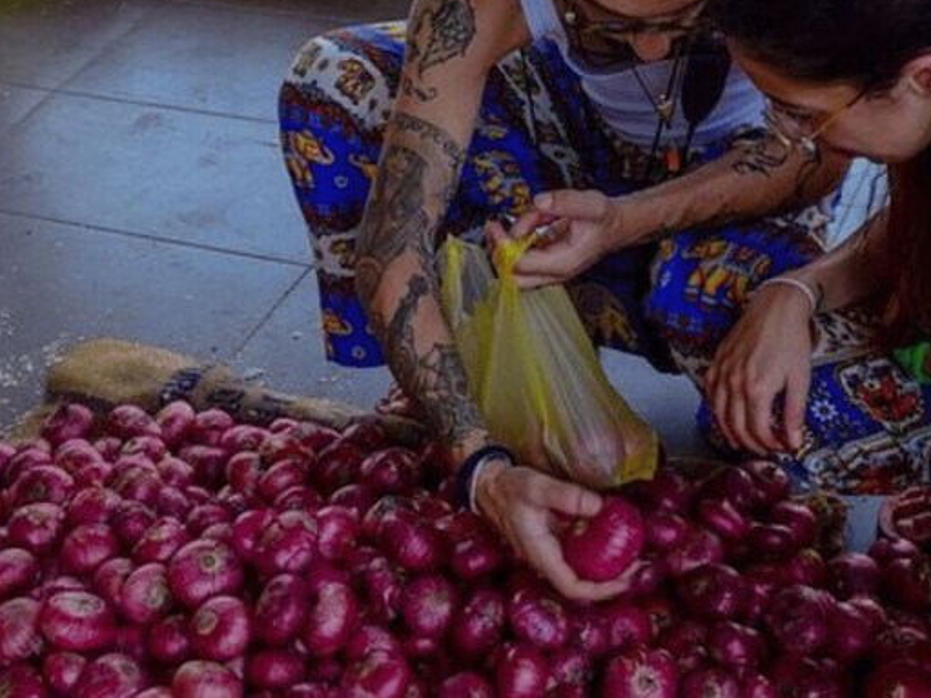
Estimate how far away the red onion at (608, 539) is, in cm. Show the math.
Edge pixels: (604, 496), (604, 583)
Physical size ≈ 9.4 cm
Size in pixels = 583 - 496 = 87 px
Focal length ≈ 1660 px
Distance = focal length × physical size / size in pixels = 1660 × 9.4 / 87 = 179.4 cm
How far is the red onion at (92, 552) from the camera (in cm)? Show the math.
Edge pixels: (59, 548), (118, 548)
Physical size ≈ 7.1 cm
Size in pixels = 118 - 59 = 59 px
Distance = focal length × physical size / size in pixels = 1660 × 7.1 / 59 = 199.8 cm
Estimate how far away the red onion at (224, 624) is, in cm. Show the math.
Edge pixels: (221, 595), (221, 662)
Physical size ≈ 7.4 cm
Size in pixels = 662 - 595 = 67 px
Distance = focal length × physical size / size in pixels = 1660 × 7.4 / 67 = 183.3 cm
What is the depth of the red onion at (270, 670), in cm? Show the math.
Edge pixels: (243, 670), (305, 670)
Physical size ≈ 6.8 cm
Size in pixels = 305 - 243 = 62 px
Distance = focal length × physical size / size in pixels = 1660 × 6.8 / 62 = 182.1 cm
